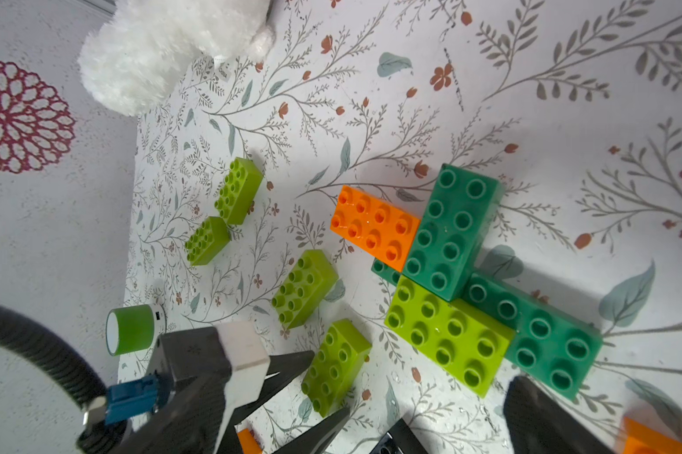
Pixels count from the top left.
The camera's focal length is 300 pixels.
**Measure the green cylinder at (131, 321) to the oblong orange studded brick at (381, 229), straight line. Roughly is fine.**
17 inches

**Which is closer to the camera if you compare the green cylinder at (131, 321) and the oblong orange studded brick at (381, 229)?**
the oblong orange studded brick

**Does the oblong orange studded brick at (381, 229) stretch wider than 3 inches? Return a boolean.**
false

